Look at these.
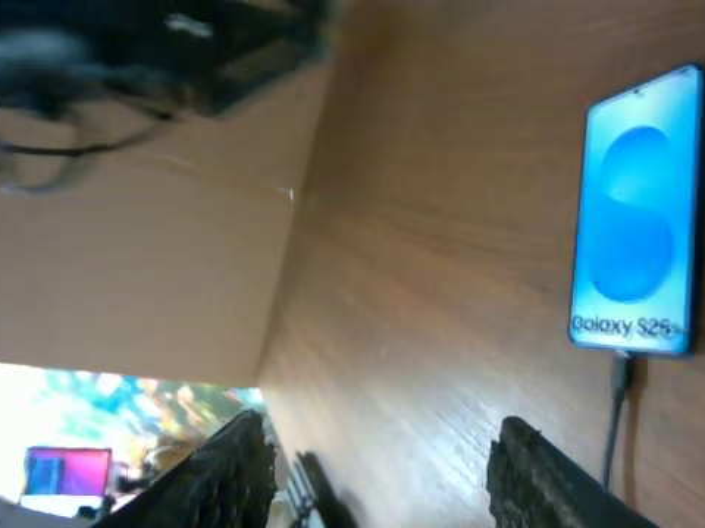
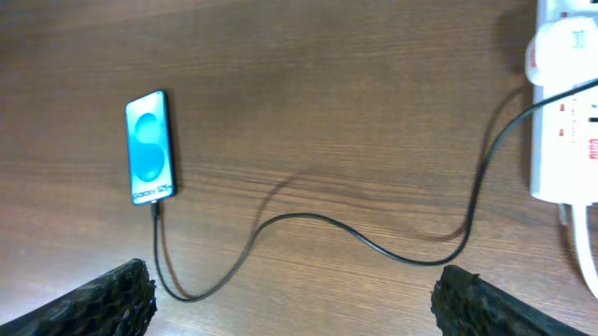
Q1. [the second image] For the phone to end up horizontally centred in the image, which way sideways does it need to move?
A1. Right.

